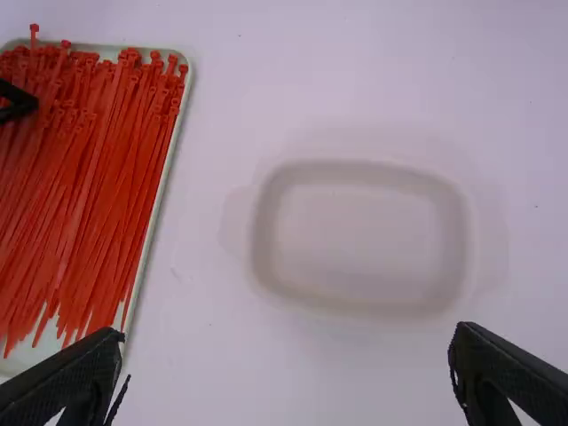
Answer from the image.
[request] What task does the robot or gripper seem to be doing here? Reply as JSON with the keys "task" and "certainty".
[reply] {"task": "moving red zip ties from the full tray to the empty container", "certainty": "low"}
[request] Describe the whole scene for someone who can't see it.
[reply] The camera looks down on a plain white surface, with a pale tray full of long red zip ties on the left. An empty, pale, rounded rectangular container sits near the middle. Dark gripper fingers reach in from the two lower corners, and another dark object pokes in at the left edge over the zip ties.
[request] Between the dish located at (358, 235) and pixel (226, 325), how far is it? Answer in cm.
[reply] 15.2 cm
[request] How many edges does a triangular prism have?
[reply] A triangular prism has nine edges.
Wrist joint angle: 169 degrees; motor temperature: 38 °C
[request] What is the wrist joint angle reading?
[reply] 169 degrees
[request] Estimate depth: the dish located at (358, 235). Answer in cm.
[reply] 33.1 cm
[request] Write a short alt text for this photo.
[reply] Gripper above a white table with red zip ties
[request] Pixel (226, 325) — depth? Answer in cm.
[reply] 33.1 cm
